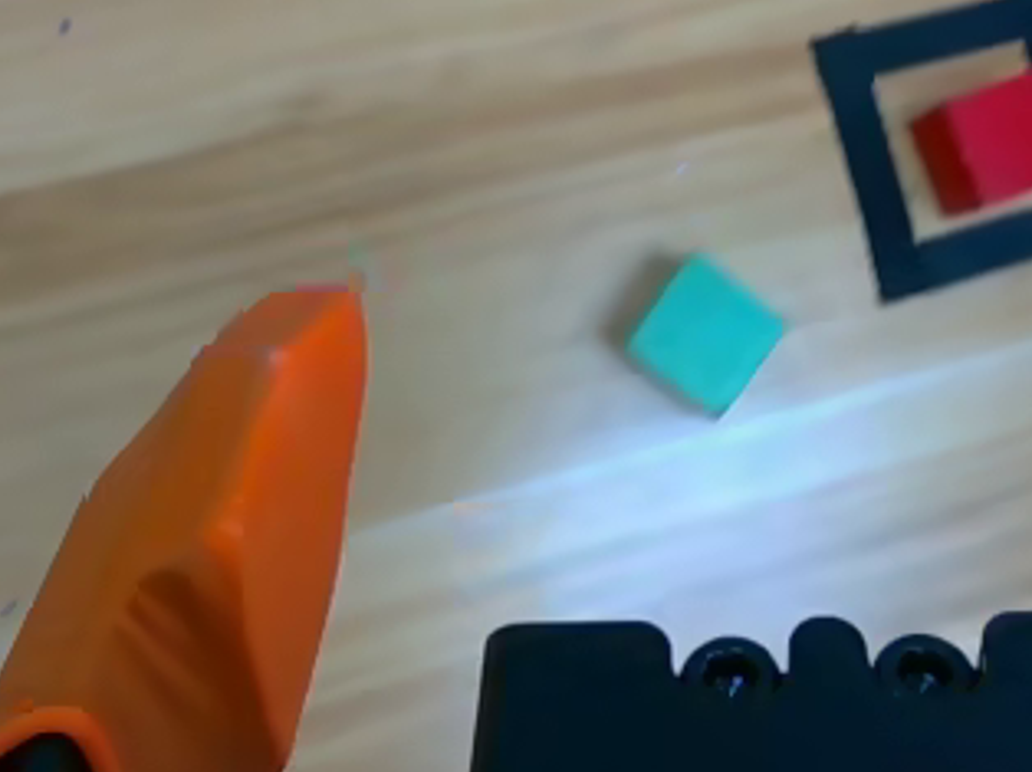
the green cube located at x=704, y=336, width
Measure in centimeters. ~4.1 cm
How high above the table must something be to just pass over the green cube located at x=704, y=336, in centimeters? ~4.1 cm
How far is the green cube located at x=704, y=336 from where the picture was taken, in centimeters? ~42.4 cm
